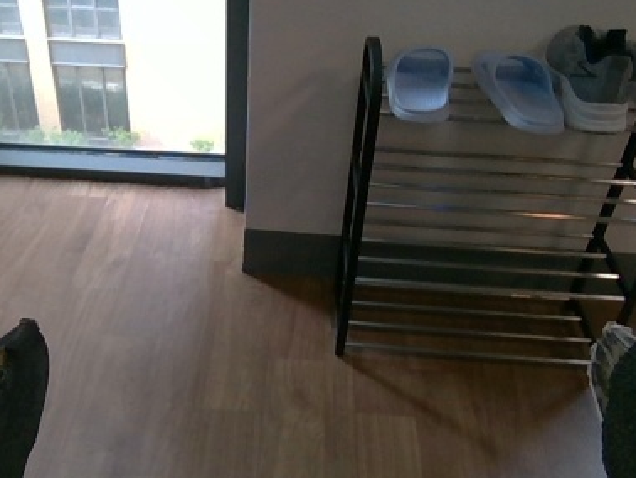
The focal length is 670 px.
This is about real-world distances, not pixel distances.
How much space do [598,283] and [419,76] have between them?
568 millimetres

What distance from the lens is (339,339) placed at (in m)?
1.112

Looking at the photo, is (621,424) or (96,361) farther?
(96,361)

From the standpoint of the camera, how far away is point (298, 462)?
96.2 centimetres

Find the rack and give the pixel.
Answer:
(507, 219)

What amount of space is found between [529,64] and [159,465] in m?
0.775

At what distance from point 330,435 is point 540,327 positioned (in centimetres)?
44.8

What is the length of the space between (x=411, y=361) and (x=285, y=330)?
0.713ft

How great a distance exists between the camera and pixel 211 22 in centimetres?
149.6

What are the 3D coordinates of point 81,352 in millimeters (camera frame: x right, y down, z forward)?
(-395, 190, 1101)

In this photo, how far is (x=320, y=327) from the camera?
1.189 meters

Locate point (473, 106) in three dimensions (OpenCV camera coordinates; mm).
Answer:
(244, -209, 1076)

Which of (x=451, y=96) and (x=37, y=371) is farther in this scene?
(x=451, y=96)

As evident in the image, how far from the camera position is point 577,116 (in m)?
0.920

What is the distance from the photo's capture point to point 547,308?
1.269 meters

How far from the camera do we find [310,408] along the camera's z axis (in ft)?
3.404

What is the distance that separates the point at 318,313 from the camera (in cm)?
121.8
